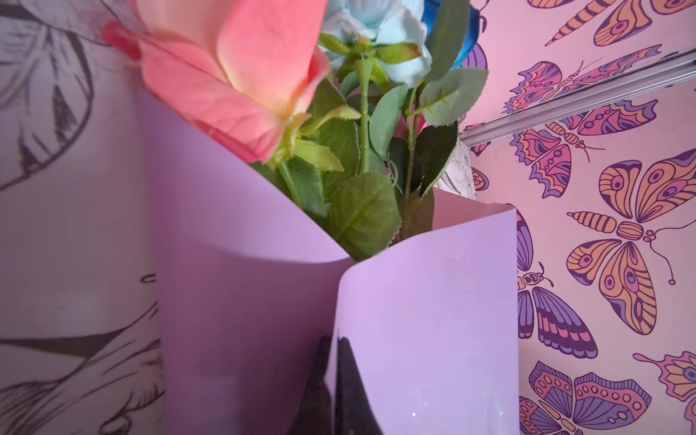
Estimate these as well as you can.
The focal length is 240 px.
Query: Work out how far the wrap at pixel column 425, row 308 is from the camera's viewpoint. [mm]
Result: Somewhere near 130 millimeters.
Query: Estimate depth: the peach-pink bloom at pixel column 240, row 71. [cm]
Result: It's roughly 7.8 centimeters from the lens.
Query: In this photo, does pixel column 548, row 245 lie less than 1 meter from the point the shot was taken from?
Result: Yes.
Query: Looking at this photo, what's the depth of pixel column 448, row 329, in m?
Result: About 0.143 meters.
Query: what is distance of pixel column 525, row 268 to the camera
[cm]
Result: Looks like 56.8 centimeters.
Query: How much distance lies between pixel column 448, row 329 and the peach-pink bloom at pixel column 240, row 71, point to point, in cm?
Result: 15.8 centimeters
